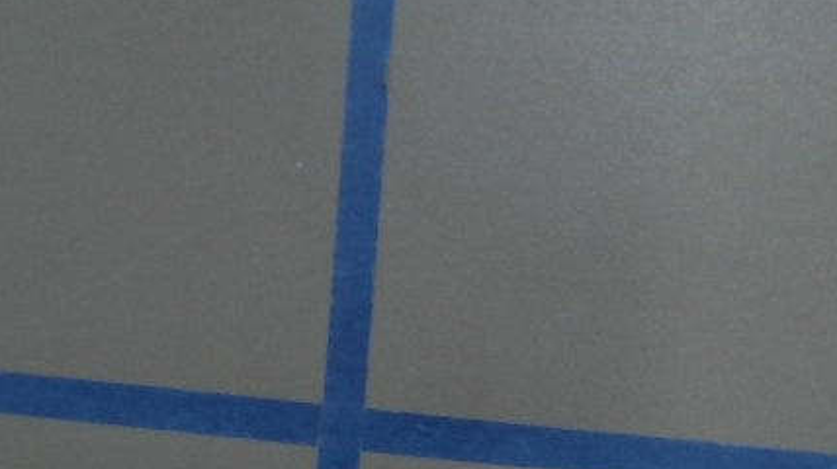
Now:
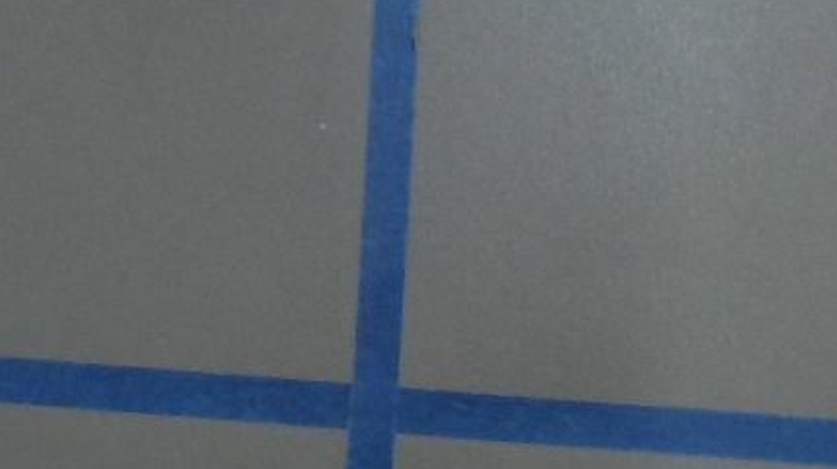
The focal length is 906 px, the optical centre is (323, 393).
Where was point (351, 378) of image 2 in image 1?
[321, 398]
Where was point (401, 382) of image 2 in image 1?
[368, 403]
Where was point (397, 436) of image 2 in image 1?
[363, 454]
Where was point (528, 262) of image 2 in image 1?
[489, 295]
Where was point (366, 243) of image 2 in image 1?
[338, 274]
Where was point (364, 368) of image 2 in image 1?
[334, 390]
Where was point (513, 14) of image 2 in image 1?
[480, 63]
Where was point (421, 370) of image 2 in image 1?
[386, 393]
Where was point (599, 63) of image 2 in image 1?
[559, 110]
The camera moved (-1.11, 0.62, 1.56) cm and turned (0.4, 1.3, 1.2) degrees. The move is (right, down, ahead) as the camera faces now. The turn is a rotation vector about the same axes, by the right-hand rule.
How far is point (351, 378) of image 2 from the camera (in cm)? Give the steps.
Match in image 1: (321, 398)
Lens distortion: small
With the camera's turn undone = (321, 398) rotated by (-0.4, -1.3, -1.2) degrees = (301, 405)
Disparity in x = 301 - 351 = -50 px
Pixels from centre = 301 - 323 = -22 px
Depth = (focal length * move right - pixels from centre * move ahead) / disparity = (906 * (-1.11) - (-22) * 1.56) / (-50) = (-1005.66 - (-34.32)) / (-50) = -971.34 / (-50) = 19.4 cm
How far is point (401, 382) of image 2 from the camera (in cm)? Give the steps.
Match in image 1: (368, 403)
Lens distortion: small
With the camera's turn undone = (368, 403) rotated by (-0.4, -1.3, -1.2) degrees = (348, 409)
Disparity in x = 348 - 401 = -53 px
Pixels from centre = 348 - 323 = 25 px
Depth = (focal length * move right - pixels from centre * move ahead) / disparity = (906 * (-1.11) - 25 * 1.56) / (-53) = (-1005.66 - 39) / (-53) = -1044.66 / (-53) = 19.7 cm
